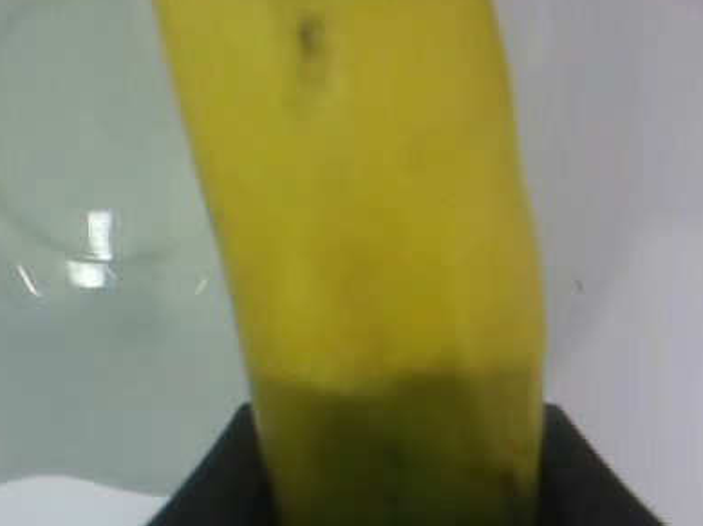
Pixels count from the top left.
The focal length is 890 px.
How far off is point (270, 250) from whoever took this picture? Approximately 82 mm
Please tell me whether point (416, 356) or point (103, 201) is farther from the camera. Point (103, 201)
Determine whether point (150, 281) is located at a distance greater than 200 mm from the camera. Yes
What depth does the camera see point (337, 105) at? Approximately 76 mm
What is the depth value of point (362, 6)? Approximately 74 mm
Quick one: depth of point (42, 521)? Approximately 273 mm
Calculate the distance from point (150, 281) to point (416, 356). Approximately 209 mm
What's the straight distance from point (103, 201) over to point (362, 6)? Approximately 220 mm
